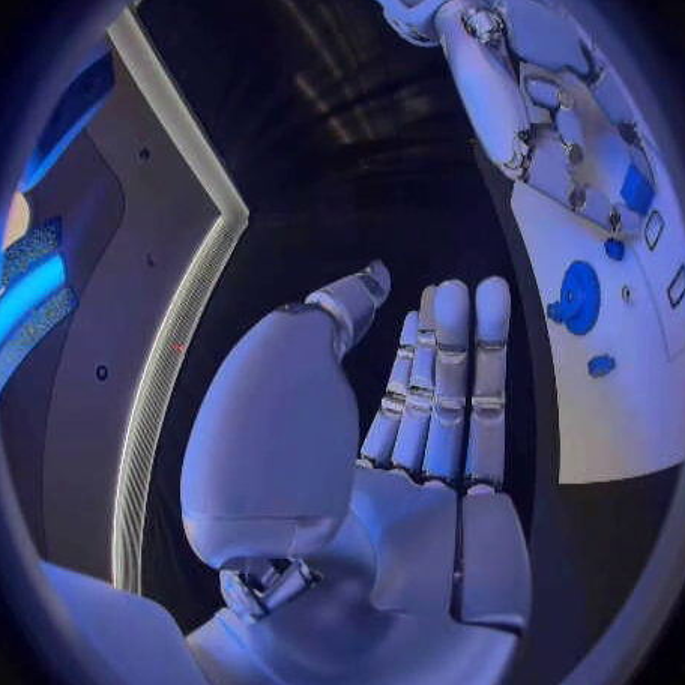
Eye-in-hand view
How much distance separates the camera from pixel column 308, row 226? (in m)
1.067 m
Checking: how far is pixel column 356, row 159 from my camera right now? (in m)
1.169 m
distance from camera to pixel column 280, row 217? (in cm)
125.0 cm
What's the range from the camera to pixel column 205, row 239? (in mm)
1221 mm
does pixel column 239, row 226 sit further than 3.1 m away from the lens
No
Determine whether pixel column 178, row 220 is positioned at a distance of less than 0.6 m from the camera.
No
